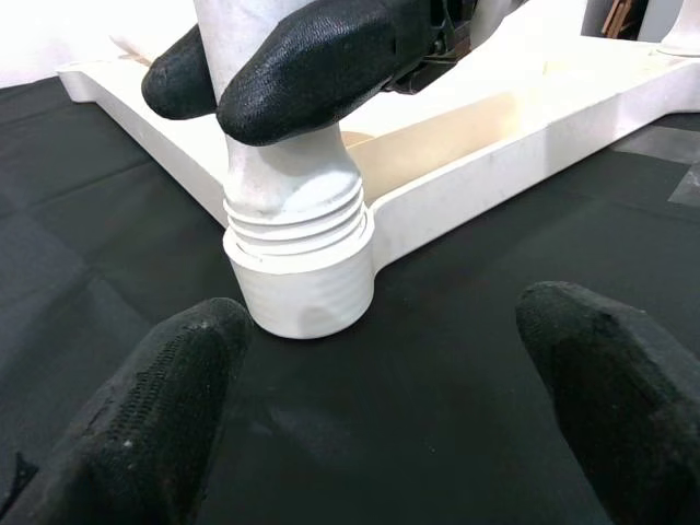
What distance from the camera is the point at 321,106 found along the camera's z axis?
0.338 feet

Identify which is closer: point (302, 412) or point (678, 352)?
point (678, 352)

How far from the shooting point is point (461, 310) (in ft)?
0.613

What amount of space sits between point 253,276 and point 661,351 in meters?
0.122

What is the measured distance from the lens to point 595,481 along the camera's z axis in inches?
2.93

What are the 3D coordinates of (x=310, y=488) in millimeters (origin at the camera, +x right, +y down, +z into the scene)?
(-13, 68, 133)

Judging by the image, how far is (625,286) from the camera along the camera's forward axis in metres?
0.193

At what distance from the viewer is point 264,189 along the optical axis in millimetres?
139

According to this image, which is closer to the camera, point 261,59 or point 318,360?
point 261,59

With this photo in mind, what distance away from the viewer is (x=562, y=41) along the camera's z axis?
1.378 feet

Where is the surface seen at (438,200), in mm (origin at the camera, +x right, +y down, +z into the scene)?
(41, -30, 211)

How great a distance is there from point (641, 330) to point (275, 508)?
0.358 feet

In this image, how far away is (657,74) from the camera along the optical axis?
29.9 centimetres

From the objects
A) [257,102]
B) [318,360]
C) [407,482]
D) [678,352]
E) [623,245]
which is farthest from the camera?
[623,245]

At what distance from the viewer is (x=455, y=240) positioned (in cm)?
22.6

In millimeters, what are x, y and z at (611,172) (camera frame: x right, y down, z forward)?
(161, -57, 273)

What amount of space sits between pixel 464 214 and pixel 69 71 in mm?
491

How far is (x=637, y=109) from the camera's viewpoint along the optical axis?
0.987 feet

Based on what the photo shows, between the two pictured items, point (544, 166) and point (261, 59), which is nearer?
point (261, 59)

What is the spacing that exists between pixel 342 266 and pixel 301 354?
43mm

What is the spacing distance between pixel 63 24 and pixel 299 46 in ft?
2.004

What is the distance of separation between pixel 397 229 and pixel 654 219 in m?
0.141

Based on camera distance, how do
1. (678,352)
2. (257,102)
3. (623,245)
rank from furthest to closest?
1. (623,245)
2. (257,102)
3. (678,352)
